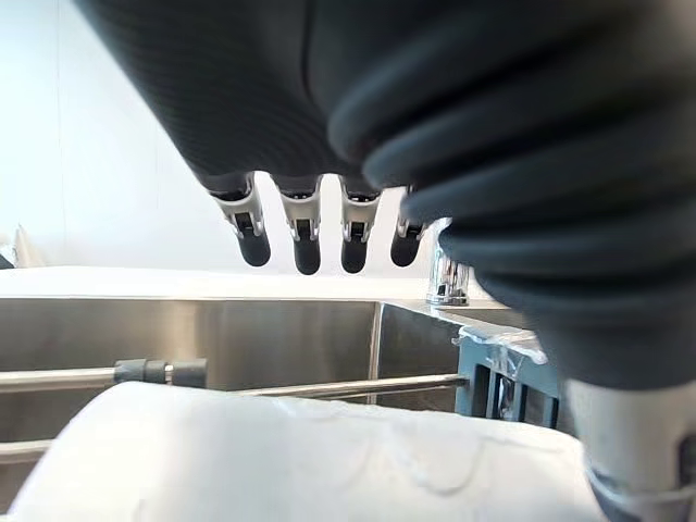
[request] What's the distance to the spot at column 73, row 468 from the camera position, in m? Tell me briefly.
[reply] Approximately 0.084 meters.
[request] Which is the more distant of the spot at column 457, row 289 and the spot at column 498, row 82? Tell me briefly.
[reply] The spot at column 457, row 289, by depth.
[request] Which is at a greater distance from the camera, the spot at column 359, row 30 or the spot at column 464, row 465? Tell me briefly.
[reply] It would be the spot at column 464, row 465.
